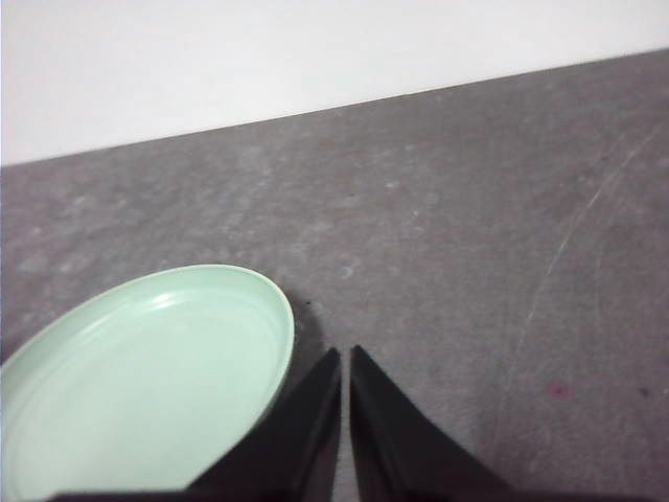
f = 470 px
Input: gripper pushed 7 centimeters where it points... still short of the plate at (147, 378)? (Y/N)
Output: Y
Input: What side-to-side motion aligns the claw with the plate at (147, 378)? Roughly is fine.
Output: 13 centimeters to the left
